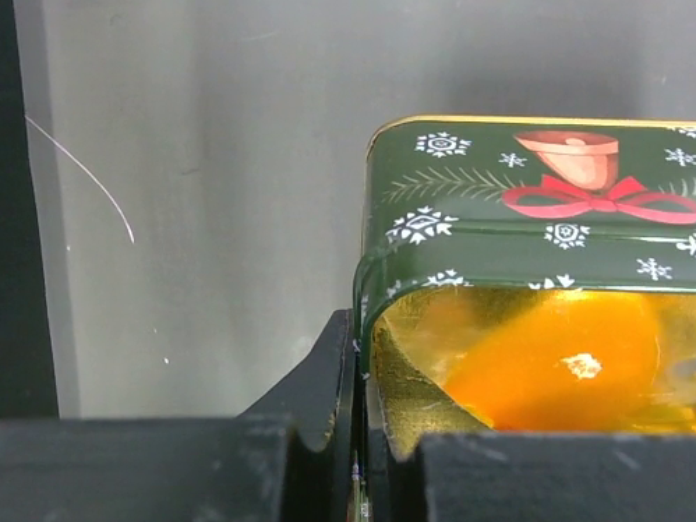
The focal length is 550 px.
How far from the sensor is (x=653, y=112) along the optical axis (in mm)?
230

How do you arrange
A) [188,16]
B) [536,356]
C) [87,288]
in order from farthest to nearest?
1. [87,288]
2. [188,16]
3. [536,356]

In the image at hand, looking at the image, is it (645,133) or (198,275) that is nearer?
(645,133)

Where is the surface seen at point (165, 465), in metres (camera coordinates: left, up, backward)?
(0.011, -0.012, -0.033)

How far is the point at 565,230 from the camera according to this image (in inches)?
3.89

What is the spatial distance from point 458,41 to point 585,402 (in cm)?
14.7

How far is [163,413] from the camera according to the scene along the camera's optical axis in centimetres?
25.5

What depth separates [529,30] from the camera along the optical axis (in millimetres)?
220

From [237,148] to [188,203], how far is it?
0.031 metres

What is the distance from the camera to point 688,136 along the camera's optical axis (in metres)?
0.117

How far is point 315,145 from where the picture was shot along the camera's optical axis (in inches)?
8.98

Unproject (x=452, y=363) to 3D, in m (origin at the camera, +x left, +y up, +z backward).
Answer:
(-0.034, -0.033, -0.177)

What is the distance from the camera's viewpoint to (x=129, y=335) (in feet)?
0.805

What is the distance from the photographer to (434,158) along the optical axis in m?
0.116

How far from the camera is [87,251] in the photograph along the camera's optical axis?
23.5 cm

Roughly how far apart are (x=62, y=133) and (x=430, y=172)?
17.7cm

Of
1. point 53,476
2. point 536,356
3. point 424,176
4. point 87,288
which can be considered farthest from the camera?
point 87,288

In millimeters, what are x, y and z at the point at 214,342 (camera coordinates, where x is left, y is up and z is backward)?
(60, -37, -248)

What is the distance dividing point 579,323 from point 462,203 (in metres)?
0.092

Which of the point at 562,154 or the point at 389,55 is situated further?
the point at 389,55

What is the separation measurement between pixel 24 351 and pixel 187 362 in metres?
0.068

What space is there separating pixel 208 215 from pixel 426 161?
0.140 m

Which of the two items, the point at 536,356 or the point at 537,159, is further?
the point at 536,356
